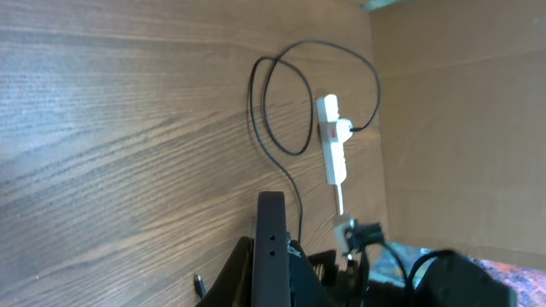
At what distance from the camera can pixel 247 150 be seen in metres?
0.456

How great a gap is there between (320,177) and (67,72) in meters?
0.499

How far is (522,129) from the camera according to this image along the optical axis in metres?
0.718

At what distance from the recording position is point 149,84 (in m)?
0.328

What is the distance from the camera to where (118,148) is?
30.1 cm

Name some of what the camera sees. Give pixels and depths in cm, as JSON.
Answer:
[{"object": "cardboard wall", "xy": [461, 120], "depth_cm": 79.7}]

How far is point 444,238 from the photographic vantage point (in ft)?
2.942

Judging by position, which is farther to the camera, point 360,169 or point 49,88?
point 360,169

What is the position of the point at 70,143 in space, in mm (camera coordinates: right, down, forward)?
(-198, -10, 267)

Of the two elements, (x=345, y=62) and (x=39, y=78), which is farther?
(x=345, y=62)

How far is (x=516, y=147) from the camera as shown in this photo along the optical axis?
733mm

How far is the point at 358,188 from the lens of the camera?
798 mm

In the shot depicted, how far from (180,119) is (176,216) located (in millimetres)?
125

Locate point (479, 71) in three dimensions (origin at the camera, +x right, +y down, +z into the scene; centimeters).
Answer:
(56.0, -22.6, 74.8)

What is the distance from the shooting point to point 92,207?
0.925ft

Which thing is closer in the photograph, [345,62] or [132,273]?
[132,273]

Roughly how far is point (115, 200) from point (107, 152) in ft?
0.175

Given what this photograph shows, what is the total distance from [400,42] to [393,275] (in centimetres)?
79.8
